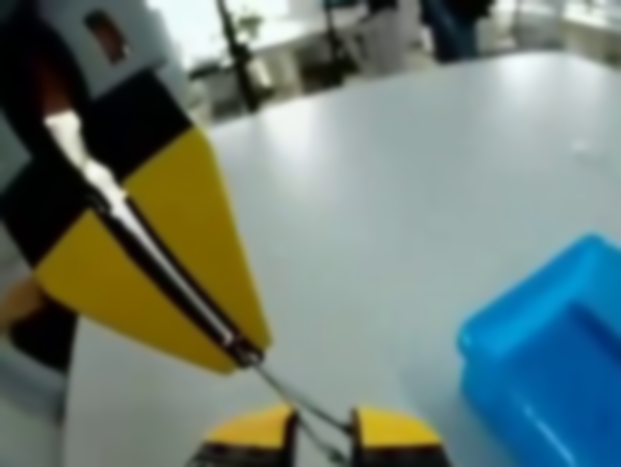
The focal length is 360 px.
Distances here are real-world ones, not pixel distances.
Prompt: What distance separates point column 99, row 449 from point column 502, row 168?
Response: Approx. 453 millimetres

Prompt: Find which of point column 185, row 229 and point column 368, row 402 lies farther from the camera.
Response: Point column 368, row 402

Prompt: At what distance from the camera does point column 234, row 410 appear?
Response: Approx. 203 millimetres

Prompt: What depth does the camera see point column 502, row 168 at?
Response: Approx. 347 millimetres

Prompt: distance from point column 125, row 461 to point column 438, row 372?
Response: Approx. 213 millimetres

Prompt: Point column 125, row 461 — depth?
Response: Approx. 179 millimetres

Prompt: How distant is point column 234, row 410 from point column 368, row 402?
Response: Approx. 84 millimetres

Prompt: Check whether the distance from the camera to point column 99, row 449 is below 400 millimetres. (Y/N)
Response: Y

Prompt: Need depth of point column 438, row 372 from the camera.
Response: Approx. 195 millimetres

